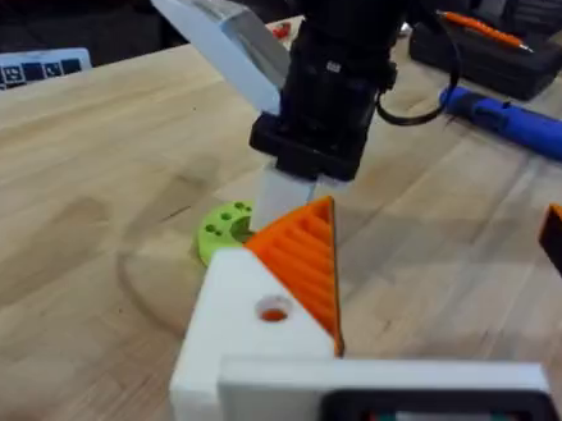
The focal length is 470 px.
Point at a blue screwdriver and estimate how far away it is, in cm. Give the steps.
Pixel: (554, 138)
Opposite edges: (522, 145), (533, 111)
Span in the image = √((533 - 522)² + (145 - 111)²) = 36 px
Real span ≈ 4.6 cm
Depth = focal length · real span / span in the image = 470 · 4.6 / 36 = 60.1 cm
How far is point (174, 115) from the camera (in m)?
0.559
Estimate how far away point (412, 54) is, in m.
0.831
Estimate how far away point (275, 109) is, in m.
0.283
